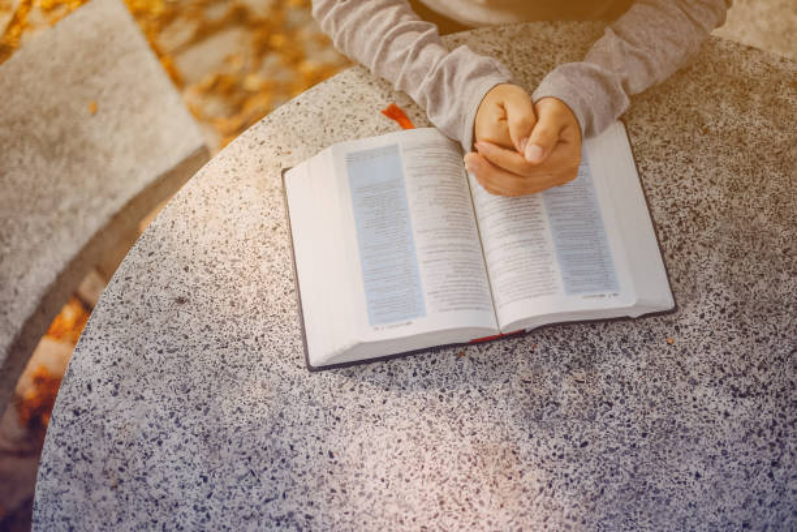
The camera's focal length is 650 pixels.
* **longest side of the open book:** 310 millimetres
